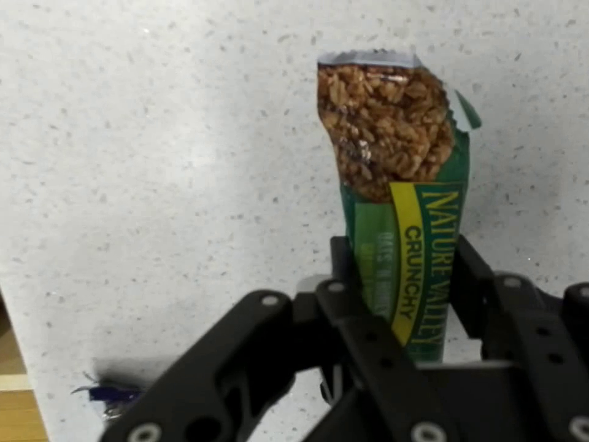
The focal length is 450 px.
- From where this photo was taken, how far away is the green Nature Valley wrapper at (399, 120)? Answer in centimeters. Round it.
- 13 centimeters
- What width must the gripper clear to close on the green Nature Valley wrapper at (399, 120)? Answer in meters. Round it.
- 0.04 meters
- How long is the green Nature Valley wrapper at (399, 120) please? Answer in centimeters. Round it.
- 9 centimeters
